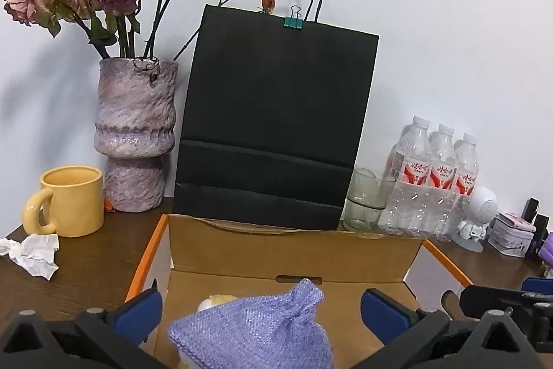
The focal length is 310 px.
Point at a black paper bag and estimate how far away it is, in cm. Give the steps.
Location: (276, 123)
Endpoints: (184, 105), (360, 140)
Span in the image = sqrt((360 - 184)**2 + (140 - 105)**2) = 179 px
Actual span ~ 25.1 cm
Depth = focal length * actual span / span in the image = 310 * 25.1 / 179 = 43.5 cm
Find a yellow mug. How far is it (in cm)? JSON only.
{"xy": [70, 202], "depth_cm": 35.3}
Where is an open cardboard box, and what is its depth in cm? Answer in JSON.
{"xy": [289, 257], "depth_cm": 36.0}
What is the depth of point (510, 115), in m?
0.510
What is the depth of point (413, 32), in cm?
45.7
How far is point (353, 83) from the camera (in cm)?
39.5
